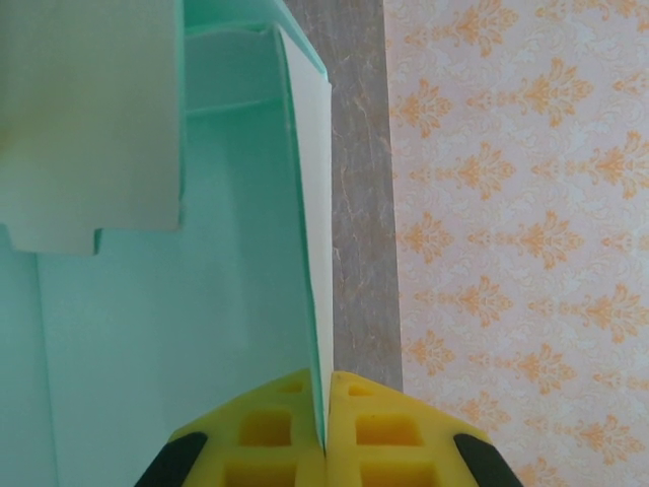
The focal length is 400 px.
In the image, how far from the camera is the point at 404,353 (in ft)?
1.639

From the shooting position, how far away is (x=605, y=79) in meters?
0.351

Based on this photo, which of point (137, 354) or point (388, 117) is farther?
point (388, 117)

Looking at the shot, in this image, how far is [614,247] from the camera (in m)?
0.376

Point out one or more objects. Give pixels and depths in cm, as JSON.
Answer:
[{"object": "paper box", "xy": [171, 335], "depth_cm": 13.7}]

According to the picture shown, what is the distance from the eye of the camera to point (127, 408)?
0.139 m

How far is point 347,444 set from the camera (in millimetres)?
61

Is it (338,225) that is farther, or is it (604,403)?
(604,403)

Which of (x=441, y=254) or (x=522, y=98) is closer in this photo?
(x=522, y=98)

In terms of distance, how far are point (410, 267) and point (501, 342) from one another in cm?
13.1

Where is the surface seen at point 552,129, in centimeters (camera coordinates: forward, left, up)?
(37.7, -21.4, 10.6)

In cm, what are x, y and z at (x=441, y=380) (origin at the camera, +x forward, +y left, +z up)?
(48.7, -13.9, -17.3)

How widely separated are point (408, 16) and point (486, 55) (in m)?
0.091

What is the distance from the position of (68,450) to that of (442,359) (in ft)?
1.365

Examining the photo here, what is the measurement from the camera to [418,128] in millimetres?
431

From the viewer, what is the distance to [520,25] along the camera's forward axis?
37.0 centimetres

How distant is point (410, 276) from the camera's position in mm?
473

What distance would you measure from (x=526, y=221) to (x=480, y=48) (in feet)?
0.589
